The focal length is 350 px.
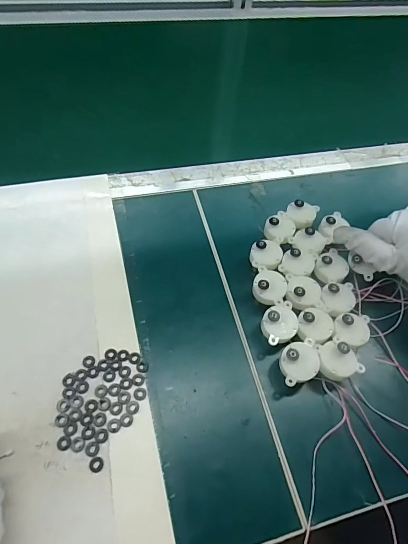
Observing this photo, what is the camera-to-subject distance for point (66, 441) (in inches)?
10.67

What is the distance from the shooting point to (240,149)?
958mm

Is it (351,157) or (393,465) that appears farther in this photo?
(351,157)

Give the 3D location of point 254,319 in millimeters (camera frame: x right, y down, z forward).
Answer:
(49, 46, 340)

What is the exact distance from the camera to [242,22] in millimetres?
734

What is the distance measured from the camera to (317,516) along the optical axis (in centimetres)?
26.0

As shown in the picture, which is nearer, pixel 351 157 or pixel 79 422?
pixel 79 422

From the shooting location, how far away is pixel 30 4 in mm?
652

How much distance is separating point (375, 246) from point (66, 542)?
1.123 ft

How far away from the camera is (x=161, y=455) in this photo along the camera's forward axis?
0.895 ft

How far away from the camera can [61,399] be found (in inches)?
11.29

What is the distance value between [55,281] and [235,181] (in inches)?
9.53

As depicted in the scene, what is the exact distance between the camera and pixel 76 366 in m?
0.302

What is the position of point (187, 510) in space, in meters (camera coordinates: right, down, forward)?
(-0.012, 0.176, 0.258)

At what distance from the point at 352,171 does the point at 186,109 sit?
1.759ft

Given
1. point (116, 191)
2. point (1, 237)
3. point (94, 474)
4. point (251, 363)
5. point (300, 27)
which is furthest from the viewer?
point (300, 27)

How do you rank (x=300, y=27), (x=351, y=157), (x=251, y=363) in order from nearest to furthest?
(x=251, y=363) < (x=351, y=157) < (x=300, y=27)

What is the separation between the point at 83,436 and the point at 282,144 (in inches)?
35.43

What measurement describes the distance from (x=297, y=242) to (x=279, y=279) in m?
0.053

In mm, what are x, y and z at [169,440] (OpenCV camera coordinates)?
(-28, 134, 280)

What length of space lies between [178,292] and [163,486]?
0.548 feet

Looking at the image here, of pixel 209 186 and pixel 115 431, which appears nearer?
pixel 115 431

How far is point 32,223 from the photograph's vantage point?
1.248ft
